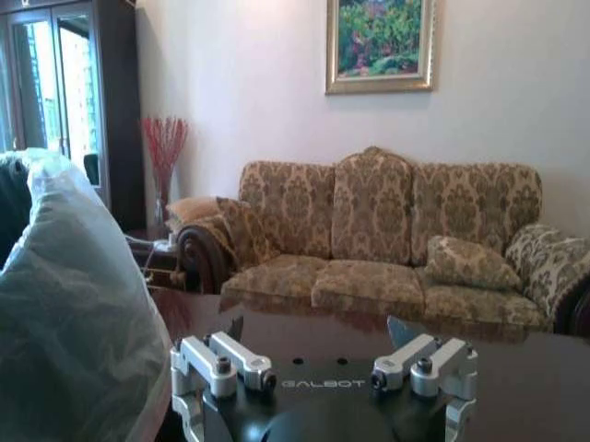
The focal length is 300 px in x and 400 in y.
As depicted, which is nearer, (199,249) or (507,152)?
(199,249)

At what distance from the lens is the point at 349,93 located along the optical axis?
2360 mm

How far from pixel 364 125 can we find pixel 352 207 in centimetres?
56.7

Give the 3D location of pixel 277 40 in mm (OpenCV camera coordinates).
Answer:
(-157, -1149, 2473)

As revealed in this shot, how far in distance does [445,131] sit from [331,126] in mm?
852

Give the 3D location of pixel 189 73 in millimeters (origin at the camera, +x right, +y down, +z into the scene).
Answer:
(-969, -1044, 2722)

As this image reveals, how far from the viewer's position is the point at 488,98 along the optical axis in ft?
6.90

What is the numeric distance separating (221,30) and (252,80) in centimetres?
43.4

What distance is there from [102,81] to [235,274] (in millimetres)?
1814

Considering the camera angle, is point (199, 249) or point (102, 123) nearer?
point (199, 249)

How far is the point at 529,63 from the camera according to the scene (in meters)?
2.02

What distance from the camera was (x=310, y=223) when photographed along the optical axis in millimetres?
2182

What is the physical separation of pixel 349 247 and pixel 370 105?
0.87 meters

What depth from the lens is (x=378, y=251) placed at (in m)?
2.03

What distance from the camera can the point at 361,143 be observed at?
7.765 ft

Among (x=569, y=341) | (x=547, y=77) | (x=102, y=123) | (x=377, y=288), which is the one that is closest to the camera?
(x=569, y=341)

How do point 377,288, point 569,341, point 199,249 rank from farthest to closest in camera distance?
point 199,249
point 377,288
point 569,341

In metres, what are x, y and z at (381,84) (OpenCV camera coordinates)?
(0.651, -0.814, 2.284)

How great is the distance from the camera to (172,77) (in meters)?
2.77

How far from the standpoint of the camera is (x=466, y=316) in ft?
4.46

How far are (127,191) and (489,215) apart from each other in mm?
2908

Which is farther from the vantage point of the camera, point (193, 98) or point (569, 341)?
point (193, 98)

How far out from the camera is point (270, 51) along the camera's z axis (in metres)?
2.50
